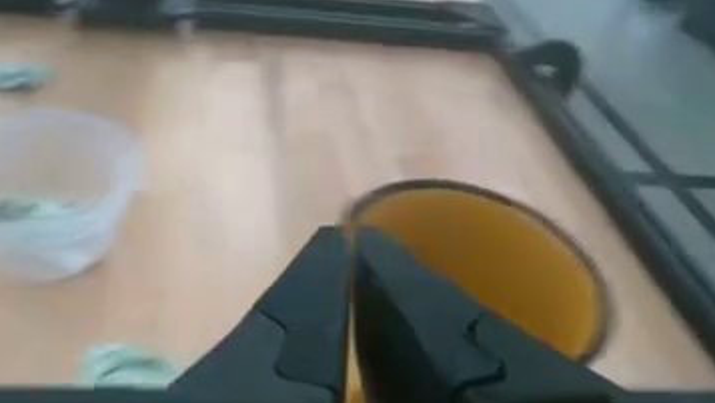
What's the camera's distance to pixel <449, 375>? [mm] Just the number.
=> 64
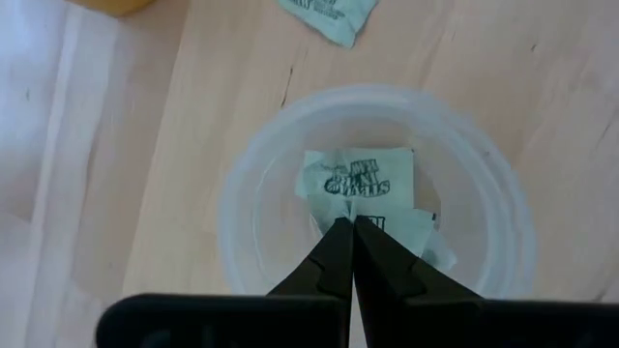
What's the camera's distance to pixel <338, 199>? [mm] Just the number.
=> 142
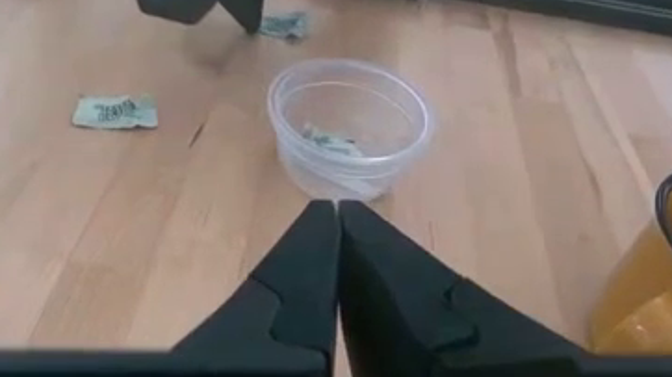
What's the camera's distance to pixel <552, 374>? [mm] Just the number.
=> 39
